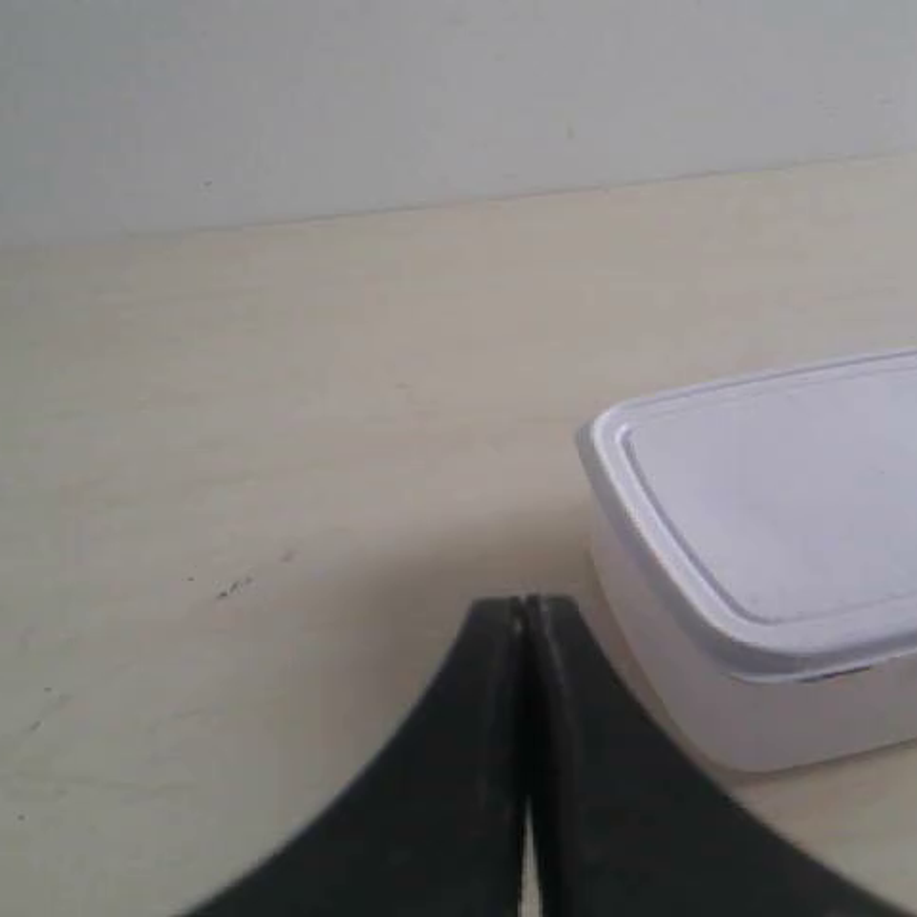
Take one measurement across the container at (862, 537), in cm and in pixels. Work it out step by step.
Physical size ≈ 14.3 cm
Edges: (838, 363), (903, 739)
Apparent size = √((903 − 838)² + (739 − 363)²) = 382 px
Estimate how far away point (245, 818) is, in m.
0.29
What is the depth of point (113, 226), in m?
0.64
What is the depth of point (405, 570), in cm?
37.7
